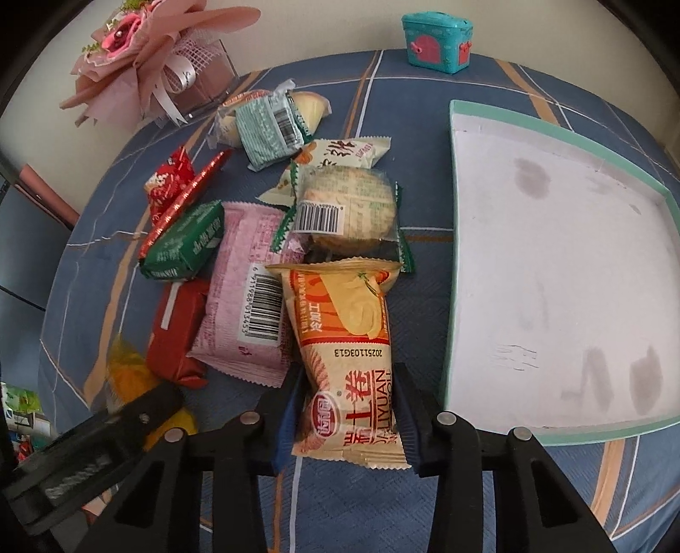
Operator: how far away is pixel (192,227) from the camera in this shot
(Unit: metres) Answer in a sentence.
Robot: Judging by eye, pixel (192,227) is 0.144 m from the camera.
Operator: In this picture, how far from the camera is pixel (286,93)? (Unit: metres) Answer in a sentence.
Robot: The scene depth at pixel (286,93) is 0.156 m.
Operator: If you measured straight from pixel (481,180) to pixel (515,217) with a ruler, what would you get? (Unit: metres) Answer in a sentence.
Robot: Pixel (515,217) lies at a distance from pixel (481,180) of about 0.037 m.
